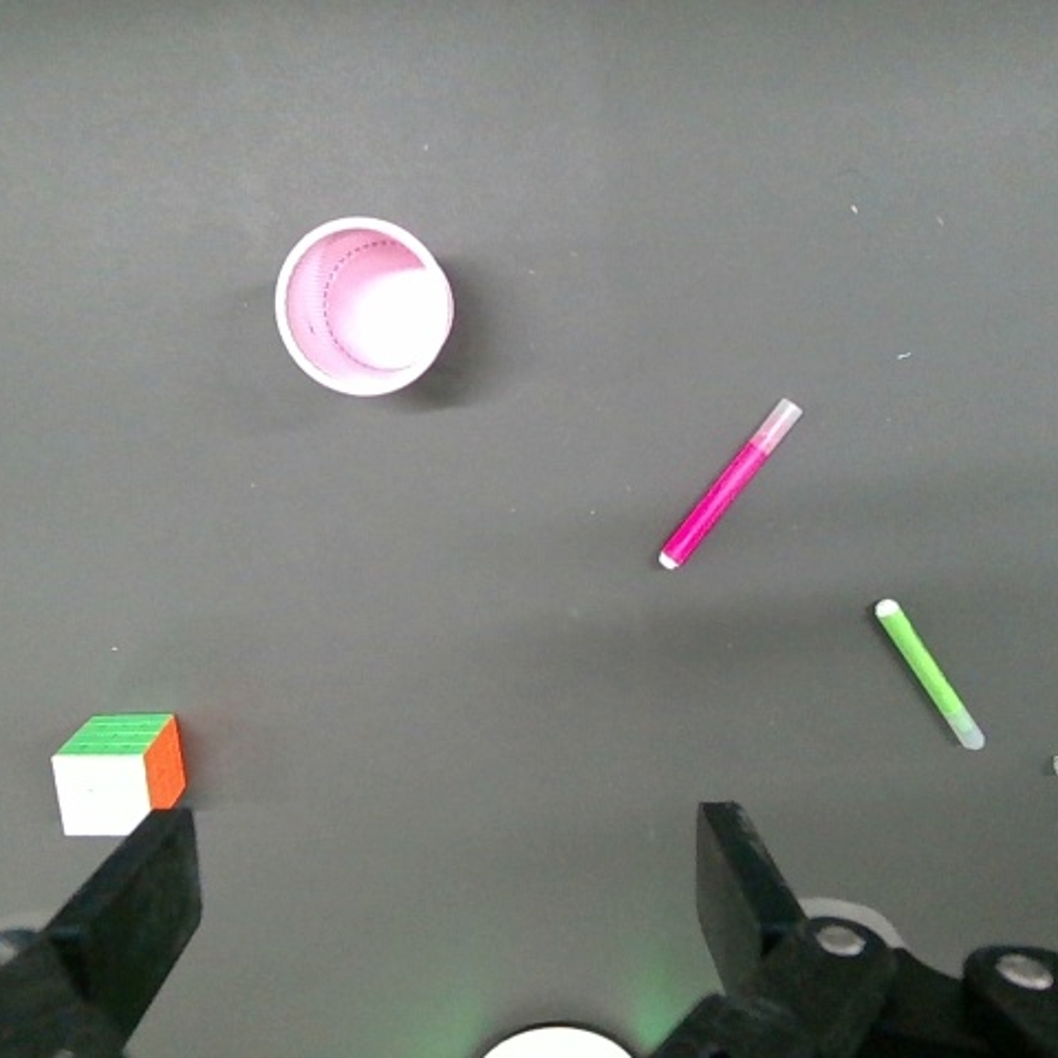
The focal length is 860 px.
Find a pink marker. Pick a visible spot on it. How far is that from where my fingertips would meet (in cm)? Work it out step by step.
Where the fingertips would meet: pixel (451, 861), depth ≈ 16.4 cm
Pink marker: pixel (741, 472), depth ≈ 55.5 cm
Ahead = object depth - fingertip depth = 55.5 - 16.4 = 39.1 cm
Right of the fingertips ≈ 16.4 cm
Down from the fingertips ≈ -10.5 cm
Total distance = √(ahead² + right² + down²) = √(39.1² + 16.4² + (-10.5)²) = 43.7 cm
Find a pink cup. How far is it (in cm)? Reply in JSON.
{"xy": [362, 292], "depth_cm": 53.0}
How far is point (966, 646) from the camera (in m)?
0.60
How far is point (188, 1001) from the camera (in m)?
0.68
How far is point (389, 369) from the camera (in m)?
0.54
